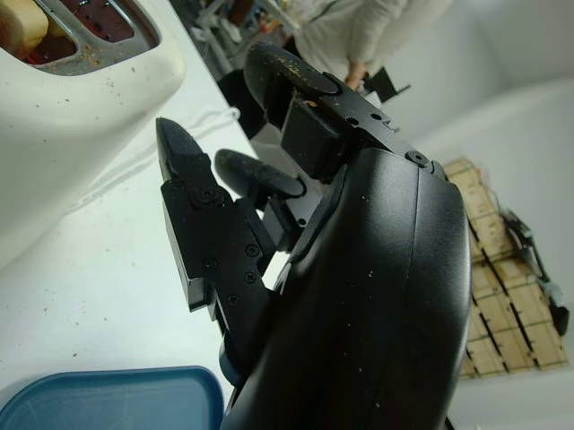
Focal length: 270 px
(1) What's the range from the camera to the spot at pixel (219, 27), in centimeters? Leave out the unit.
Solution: 239.4
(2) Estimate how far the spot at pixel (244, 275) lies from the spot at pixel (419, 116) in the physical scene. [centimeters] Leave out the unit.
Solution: 359.9
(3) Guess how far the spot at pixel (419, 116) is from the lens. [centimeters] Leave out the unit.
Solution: 308.6
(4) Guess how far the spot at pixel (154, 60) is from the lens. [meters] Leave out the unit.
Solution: 0.120
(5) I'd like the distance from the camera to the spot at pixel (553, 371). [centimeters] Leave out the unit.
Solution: 242.8
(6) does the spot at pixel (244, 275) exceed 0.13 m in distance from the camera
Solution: no
